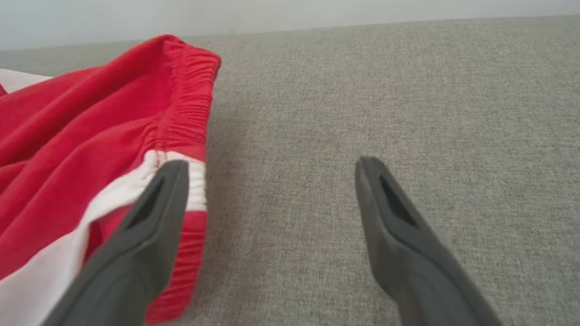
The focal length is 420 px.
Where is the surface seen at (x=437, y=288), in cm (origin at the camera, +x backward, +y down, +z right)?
(-7.2, 2.1, 2.5)

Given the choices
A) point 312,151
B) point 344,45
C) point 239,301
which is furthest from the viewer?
point 344,45

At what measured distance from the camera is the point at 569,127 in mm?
180

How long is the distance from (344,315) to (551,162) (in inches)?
4.11

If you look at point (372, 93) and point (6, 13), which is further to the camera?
point (6, 13)

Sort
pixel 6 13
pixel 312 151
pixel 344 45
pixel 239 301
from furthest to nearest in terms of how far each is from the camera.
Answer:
pixel 6 13, pixel 344 45, pixel 312 151, pixel 239 301

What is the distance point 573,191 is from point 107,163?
0.537 feet

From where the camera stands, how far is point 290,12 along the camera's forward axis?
0.440 m

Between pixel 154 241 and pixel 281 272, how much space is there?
0.069m

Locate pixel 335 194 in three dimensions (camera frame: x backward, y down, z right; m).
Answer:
(-0.165, 0.012, 0.018)

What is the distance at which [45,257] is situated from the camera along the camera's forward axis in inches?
4.80

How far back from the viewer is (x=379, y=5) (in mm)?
415

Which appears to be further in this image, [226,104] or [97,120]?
[226,104]

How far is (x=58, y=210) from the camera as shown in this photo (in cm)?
13.0

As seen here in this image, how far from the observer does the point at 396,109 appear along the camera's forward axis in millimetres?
201

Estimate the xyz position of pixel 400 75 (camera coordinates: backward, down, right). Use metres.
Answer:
(-0.224, -0.047, 0.059)

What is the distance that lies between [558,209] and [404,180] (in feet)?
0.176

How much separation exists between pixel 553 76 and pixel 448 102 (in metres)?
0.060

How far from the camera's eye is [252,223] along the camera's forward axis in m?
0.158

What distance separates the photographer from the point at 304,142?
0.189m

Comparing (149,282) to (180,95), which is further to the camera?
(180,95)

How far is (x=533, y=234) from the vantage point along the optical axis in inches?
5.70
